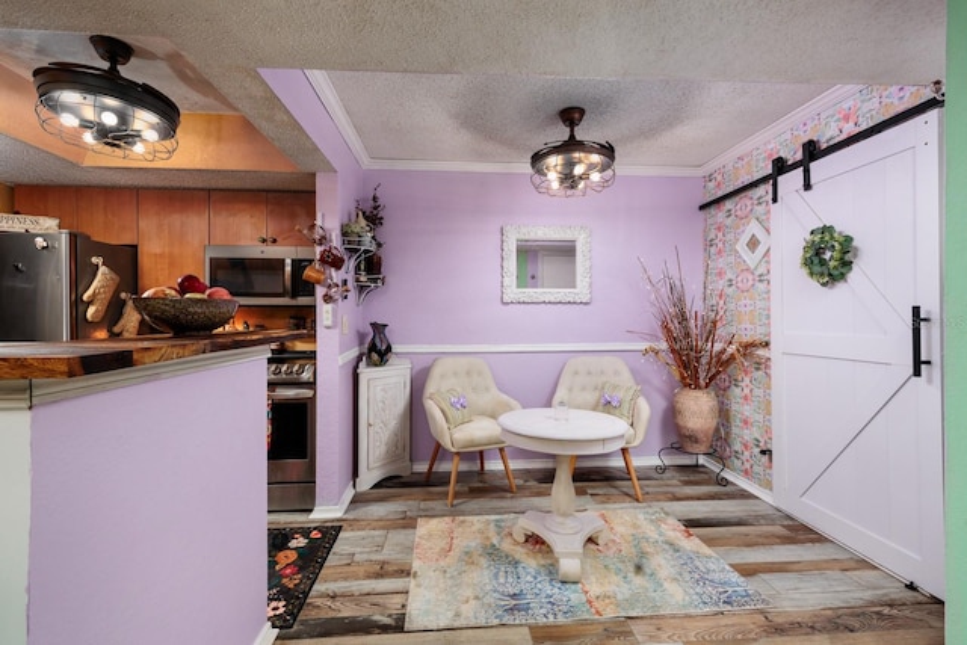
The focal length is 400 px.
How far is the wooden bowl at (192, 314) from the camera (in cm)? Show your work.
Endpoints: (134, 305), (238, 305)
Actual size ≈ 30.8 cm
Size in pixels = 238 - 134 = 104 px
Depth = focal length · actual size / size in pixels = 400 · 30.8 / 104 = 118.5 cm
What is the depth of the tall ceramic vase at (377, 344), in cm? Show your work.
Endpoints: (381, 322), (377, 366)
Actual size ≈ 34.7 cm
Size in pixels = √((381 - 377)² + (366 - 322)²) = 44 px
Depth = focal length · actual size / size in pixels = 400 · 34.7 / 44 = 315.5 cm
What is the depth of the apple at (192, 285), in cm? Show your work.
Endpoints: (176, 286), (207, 286)
Actual size ≈ 9.8 cm
Size in pixels = 207 - 176 = 31 px
Depth = focal length · actual size / size in pixels = 400 · 9.8 / 31 = 126.5 cm
